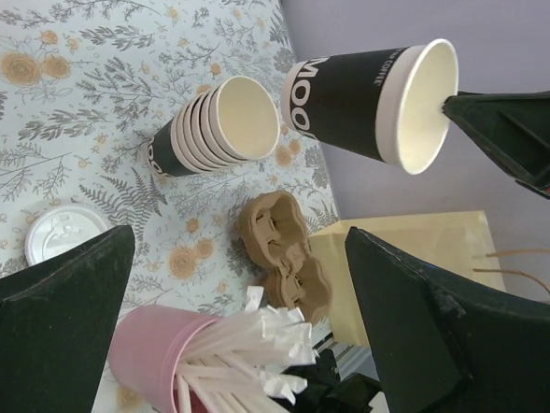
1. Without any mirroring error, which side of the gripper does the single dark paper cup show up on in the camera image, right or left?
right
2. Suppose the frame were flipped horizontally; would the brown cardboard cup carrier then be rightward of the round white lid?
no
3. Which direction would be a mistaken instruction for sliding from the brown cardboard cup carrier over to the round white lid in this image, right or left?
right
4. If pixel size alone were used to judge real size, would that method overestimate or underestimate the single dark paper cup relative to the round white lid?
overestimate
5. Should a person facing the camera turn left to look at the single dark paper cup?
yes
